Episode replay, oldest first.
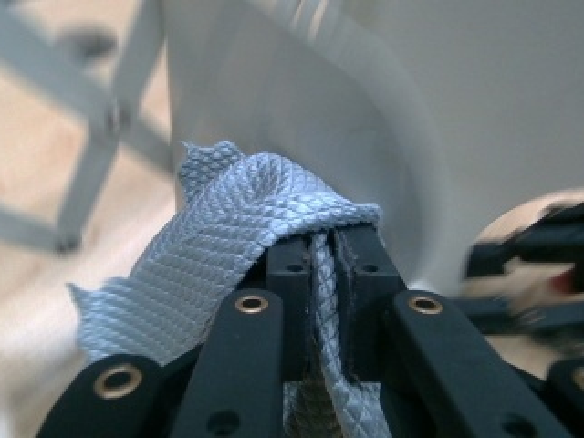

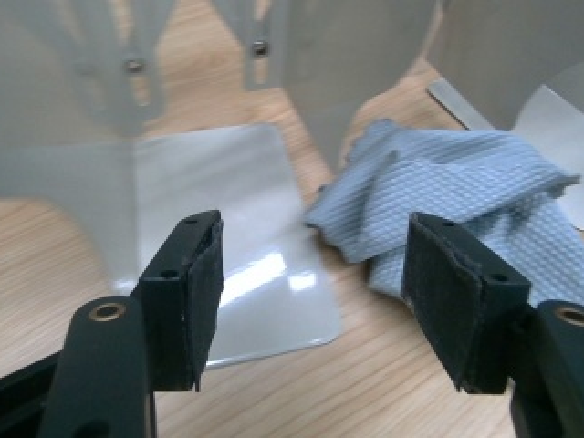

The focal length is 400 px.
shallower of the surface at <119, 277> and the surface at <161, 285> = surface at <161, 285>
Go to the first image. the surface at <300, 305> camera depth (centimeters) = 7.6
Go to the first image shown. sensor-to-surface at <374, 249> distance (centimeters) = 8.5
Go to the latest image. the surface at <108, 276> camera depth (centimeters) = 19.3
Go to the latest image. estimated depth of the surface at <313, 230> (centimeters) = 26.7
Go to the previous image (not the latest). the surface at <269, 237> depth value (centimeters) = 8.8
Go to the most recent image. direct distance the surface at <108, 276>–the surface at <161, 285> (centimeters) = 14.4
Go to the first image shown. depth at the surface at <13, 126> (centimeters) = 28.1
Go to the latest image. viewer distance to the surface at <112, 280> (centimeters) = 19.2
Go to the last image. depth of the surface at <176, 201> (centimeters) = 23.9
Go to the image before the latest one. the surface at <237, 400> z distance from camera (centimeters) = 5.0
